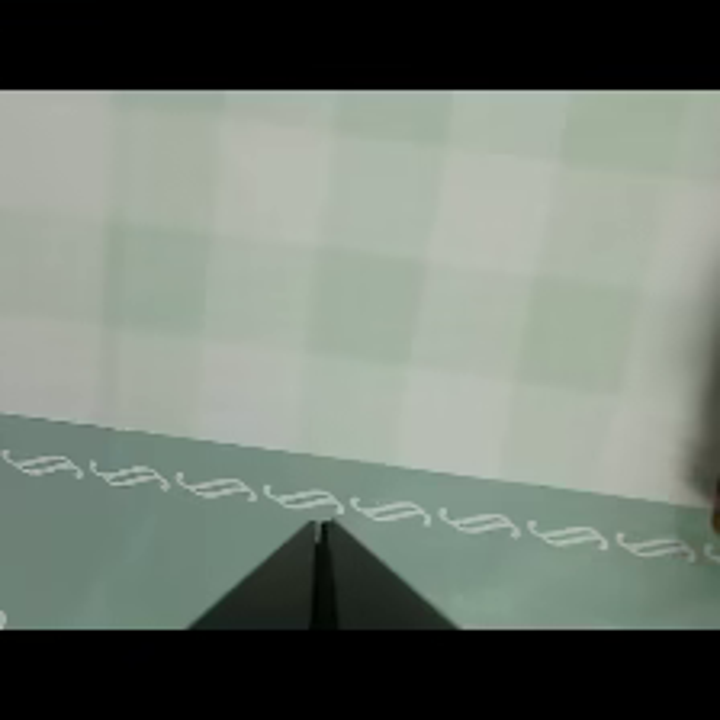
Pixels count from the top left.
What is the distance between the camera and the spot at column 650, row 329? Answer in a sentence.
In this image, the depth of the spot at column 650, row 329 is roughly 29.0 centimetres.
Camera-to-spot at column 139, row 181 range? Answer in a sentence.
In this image, the depth of the spot at column 139, row 181 is roughly 28.6 centimetres.
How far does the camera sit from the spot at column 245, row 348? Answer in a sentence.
The distance from the camera to the spot at column 245, row 348 is 30.3 centimetres.
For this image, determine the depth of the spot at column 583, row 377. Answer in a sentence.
The camera is separated from the spot at column 583, row 377 by 29.7 centimetres.
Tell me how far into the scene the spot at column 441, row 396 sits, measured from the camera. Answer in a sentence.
In camera coordinates, the spot at column 441, row 396 has a depth of 30.2 centimetres.
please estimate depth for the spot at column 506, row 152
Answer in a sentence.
From the viewpoint of this photo, the spot at column 506, row 152 is 27.8 centimetres away.
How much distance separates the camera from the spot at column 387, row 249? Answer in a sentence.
The spot at column 387, row 249 is at a depth of 28.8 centimetres.
